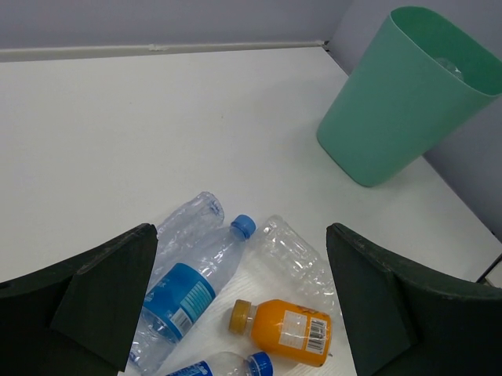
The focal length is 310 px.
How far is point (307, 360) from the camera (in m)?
0.342
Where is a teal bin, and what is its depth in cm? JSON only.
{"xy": [390, 110], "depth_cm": 47.7}
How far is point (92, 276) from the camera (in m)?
0.091
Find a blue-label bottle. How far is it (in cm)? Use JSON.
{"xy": [184, 288], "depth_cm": 34.0}
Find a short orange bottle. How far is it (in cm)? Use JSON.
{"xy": [292, 330], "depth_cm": 34.6}
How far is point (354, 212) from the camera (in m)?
0.566
